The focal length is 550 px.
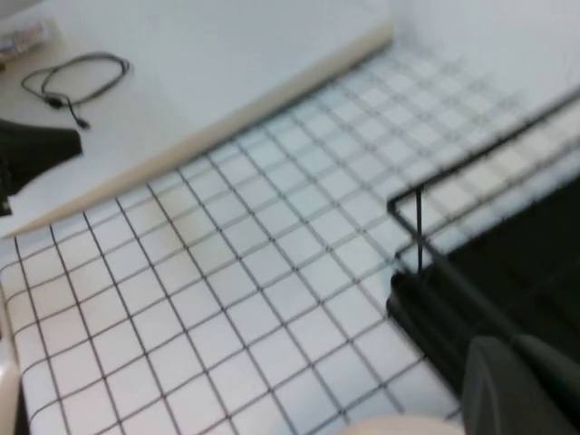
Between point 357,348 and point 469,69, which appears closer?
point 357,348

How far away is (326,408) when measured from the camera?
1.549ft

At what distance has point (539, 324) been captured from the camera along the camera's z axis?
0.480 meters

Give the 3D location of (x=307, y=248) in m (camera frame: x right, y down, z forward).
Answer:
(0.027, 0.027, 0.590)

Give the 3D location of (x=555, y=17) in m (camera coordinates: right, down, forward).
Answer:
(0.330, -0.251, 0.669)

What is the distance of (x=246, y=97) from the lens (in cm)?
70.7

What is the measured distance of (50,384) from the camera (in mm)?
532

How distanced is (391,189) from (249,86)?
242mm

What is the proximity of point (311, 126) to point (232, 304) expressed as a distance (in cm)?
28.3

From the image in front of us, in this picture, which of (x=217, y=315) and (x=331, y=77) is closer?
(x=217, y=315)

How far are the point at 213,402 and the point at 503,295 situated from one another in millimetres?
281

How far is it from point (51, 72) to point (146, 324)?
45.2 cm

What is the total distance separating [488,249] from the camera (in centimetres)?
54.2

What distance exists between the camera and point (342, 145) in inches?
27.07

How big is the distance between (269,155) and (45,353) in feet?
1.128

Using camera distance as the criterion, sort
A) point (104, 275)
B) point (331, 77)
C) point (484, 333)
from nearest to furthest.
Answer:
1. point (484, 333)
2. point (104, 275)
3. point (331, 77)

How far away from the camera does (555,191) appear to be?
0.575 meters

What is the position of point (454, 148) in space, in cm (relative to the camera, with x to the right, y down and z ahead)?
(20.2, -8.9, 64.9)

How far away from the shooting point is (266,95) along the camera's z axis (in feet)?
2.346

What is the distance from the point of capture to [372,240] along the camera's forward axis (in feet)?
1.910

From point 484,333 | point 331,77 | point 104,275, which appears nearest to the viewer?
point 484,333

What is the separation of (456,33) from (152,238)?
49.9cm

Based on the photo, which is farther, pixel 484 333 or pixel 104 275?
pixel 104 275
